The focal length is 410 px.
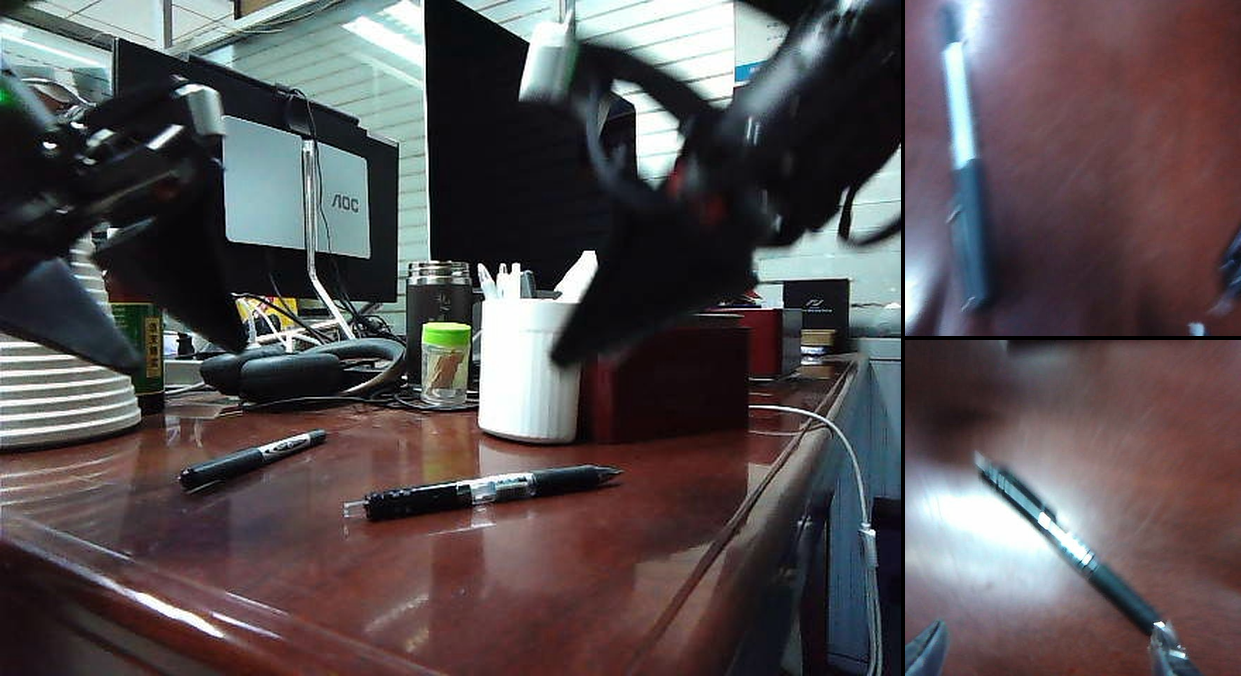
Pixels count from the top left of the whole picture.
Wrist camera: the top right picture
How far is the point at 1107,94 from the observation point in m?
0.205

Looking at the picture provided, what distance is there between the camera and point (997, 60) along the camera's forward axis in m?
0.199

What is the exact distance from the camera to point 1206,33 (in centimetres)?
22.7

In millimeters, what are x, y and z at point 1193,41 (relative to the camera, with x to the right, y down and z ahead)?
(65, -69, 224)

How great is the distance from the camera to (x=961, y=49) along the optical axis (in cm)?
19.4

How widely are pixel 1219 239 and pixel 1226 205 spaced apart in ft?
0.058

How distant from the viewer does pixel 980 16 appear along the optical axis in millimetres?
204

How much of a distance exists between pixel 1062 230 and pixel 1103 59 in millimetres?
91

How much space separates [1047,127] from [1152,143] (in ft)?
0.173

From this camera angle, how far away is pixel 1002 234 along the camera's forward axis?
176 millimetres

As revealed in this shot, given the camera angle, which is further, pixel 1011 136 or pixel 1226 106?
pixel 1226 106

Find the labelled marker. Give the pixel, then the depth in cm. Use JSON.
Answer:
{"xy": [964, 169], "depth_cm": 17.3}

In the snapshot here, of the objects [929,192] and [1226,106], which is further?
[1226,106]

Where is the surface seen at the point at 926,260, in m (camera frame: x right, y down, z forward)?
(-0.060, 0.038, 0.167)

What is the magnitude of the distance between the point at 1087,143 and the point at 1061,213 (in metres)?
0.036

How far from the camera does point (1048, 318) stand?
0.556 feet

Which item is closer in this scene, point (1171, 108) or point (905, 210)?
point (905, 210)

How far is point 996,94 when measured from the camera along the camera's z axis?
0.634 feet
